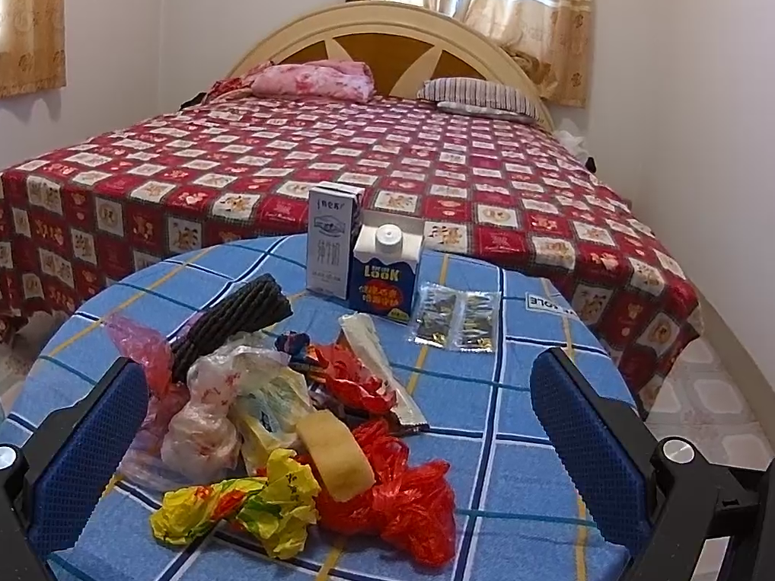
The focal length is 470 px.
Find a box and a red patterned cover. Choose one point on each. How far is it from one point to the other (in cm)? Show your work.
Box: pixel (381, 272), depth: about 51.5 cm
Red patterned cover: pixel (102, 208), depth: about 92.8 cm
Difference across the image: about 55.8 cm
Depth difference = 92.8 - 51.5 = 41.3 cm
Straight-line distance = sqrt(difference across the image^2 + depth difference^2) = sqrt(55.8^2 + 41.3^2) = 69.4 cm
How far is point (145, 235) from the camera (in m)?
0.92
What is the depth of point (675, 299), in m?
0.68
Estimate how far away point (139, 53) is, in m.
2.71
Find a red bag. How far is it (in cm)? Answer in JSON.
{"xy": [410, 503], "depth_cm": 24.7}
